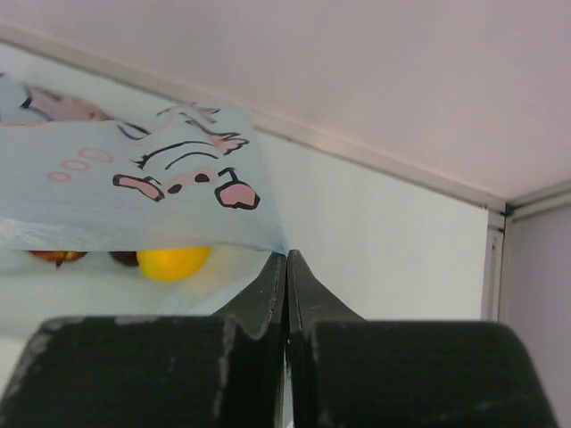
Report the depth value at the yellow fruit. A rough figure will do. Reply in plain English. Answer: Judging by eye, the yellow fruit is 14in from the camera.
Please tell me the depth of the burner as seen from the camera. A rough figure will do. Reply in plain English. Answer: I'd need a view that shows the burner, and this one doesn't.
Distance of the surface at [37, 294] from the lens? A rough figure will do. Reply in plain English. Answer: From the viewpoint of this photo, the surface at [37, 294] is 15in away.
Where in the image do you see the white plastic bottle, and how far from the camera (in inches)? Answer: This image doesn't seem to have a white plastic bottle in it.
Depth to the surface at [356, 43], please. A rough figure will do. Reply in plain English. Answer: Relative to the camera, the surface at [356, 43] sits at a depth of 14in.
